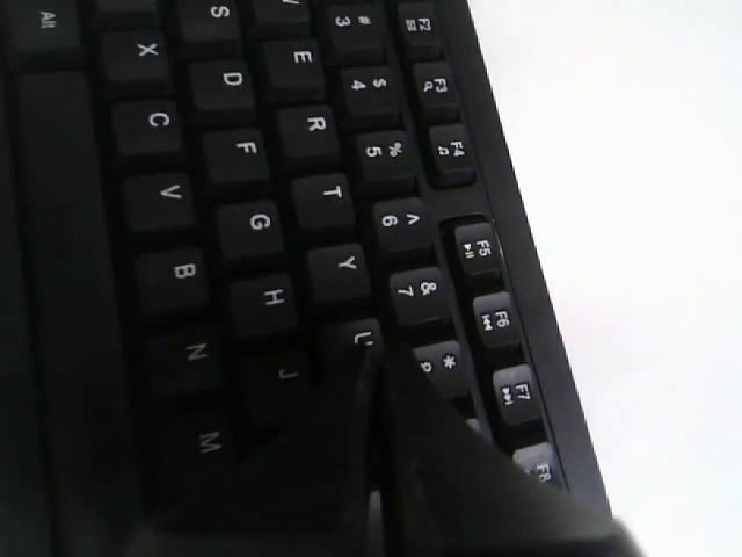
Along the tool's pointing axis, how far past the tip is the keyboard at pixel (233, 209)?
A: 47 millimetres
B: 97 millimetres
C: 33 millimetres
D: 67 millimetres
C
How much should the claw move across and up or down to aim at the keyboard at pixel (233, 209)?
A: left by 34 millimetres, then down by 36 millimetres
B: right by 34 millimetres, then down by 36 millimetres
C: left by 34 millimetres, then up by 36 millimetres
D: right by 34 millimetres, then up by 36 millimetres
C
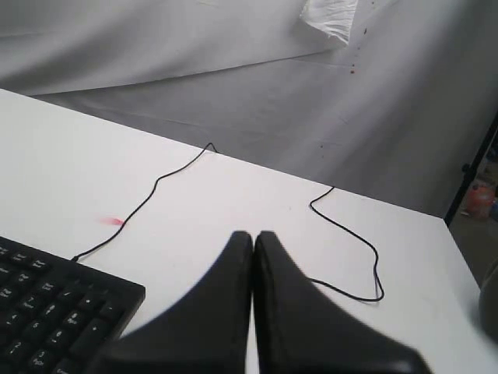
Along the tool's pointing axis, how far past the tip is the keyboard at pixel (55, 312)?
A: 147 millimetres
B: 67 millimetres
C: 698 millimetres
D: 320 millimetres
A
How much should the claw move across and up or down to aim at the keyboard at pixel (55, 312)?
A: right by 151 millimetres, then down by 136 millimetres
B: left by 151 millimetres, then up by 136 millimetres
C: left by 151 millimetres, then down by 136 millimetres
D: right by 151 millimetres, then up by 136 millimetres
C
